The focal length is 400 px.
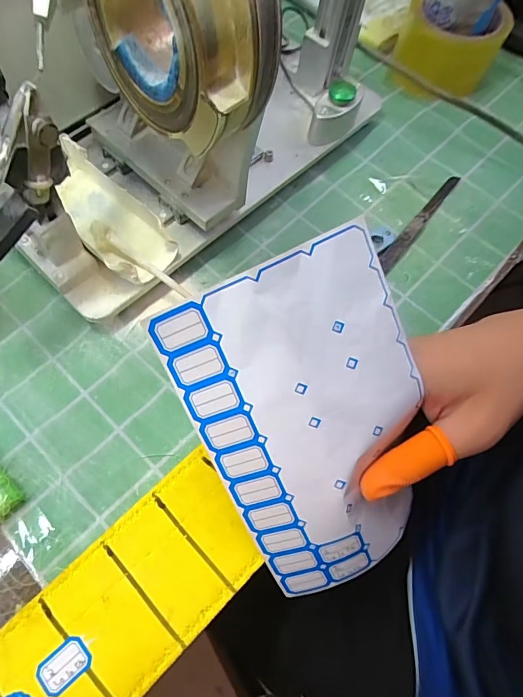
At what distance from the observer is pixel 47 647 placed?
0.635 feet

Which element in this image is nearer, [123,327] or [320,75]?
[123,327]

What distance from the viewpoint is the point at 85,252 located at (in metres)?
0.294

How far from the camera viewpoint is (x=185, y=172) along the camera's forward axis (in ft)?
1.040

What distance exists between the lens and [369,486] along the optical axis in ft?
0.722

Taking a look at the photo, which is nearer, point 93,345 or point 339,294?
point 339,294

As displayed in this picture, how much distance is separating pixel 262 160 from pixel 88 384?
24.0 cm

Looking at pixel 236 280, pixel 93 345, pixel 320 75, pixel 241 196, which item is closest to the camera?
pixel 236 280

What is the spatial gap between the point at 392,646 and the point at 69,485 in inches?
10.71

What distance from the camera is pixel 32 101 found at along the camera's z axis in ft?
0.631

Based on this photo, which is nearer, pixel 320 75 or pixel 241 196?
pixel 241 196

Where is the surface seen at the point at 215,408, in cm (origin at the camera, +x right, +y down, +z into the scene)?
(-2.5, 3.3, 20.3)

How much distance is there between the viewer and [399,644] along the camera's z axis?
295 millimetres

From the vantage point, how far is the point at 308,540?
225 mm

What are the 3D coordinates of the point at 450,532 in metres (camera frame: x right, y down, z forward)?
(0.141, 0.144, 0.310)

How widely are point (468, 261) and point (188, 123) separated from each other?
0.856 feet

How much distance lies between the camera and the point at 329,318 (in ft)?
0.657

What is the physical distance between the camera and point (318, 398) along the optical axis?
200 millimetres

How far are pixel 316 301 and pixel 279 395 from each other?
0.156 ft

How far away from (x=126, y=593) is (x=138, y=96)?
29.6 cm

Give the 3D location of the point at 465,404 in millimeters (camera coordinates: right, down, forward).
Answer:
(105, 32, 222)

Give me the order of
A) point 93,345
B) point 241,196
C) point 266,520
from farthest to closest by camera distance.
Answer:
point 241,196 → point 93,345 → point 266,520

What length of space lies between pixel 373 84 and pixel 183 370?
40.9 cm
